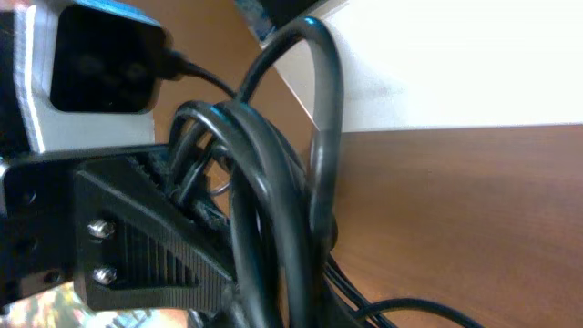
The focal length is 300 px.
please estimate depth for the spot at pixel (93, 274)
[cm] Roughly 11.4 cm from the viewpoint.
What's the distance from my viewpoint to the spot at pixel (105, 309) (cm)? The depth is 11.5 cm.
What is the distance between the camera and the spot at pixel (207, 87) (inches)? 36.7 in from the camera.
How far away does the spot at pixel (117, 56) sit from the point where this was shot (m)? Roughly 0.123 m.
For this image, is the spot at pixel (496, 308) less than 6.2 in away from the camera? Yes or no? No.
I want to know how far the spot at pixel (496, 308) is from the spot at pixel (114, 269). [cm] Approximately 43.0 cm.
